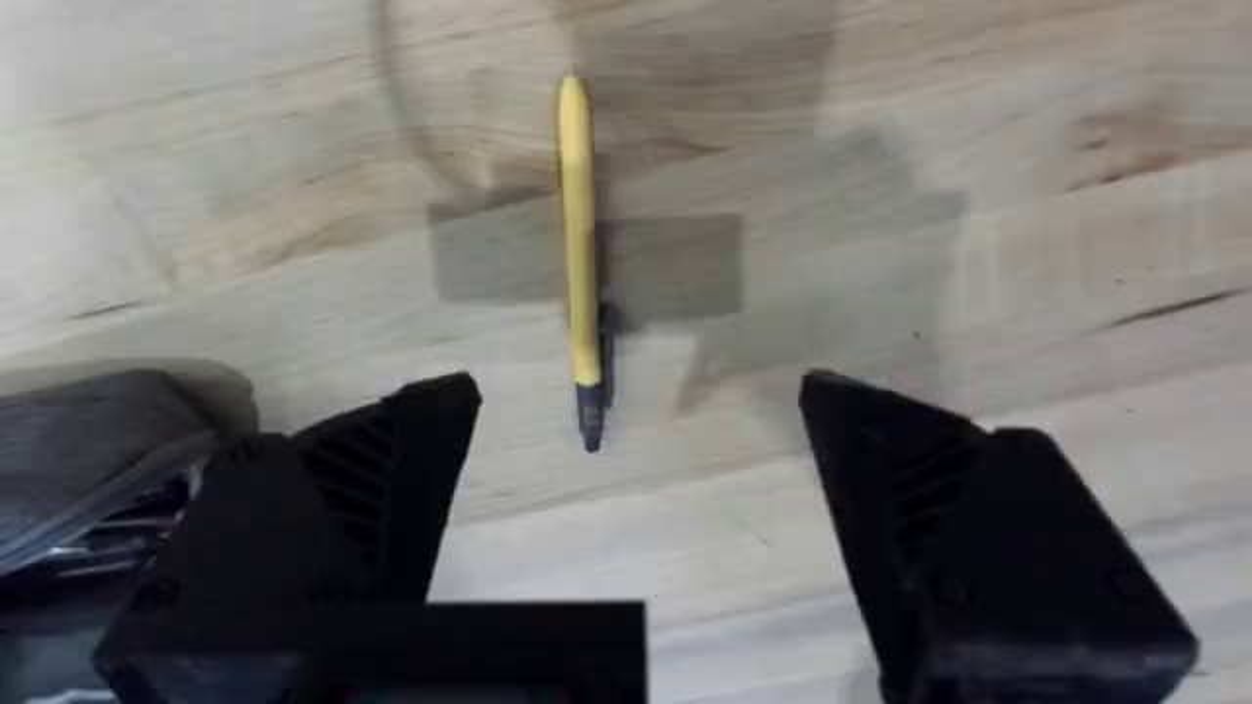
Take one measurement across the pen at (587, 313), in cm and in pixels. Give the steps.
True size ≈ 14.3 cm
Edge pixels: (568, 77), (598, 447)
Apparent size = √((598 - 568)² + (447 - 77)²) = 371 px
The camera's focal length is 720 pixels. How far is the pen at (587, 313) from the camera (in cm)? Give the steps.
Distance from the camera = focal length × true size / apparent size = 720 × 14.3 / 371 = 27.8 cm
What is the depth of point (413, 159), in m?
0.244
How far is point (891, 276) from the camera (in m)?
0.267
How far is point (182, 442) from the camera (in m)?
0.258
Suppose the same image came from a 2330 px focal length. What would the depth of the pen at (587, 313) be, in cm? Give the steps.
Distance from the camera = focal length × true size / apparent size = 2330 × 14.3 / 371 = 89.8 cm
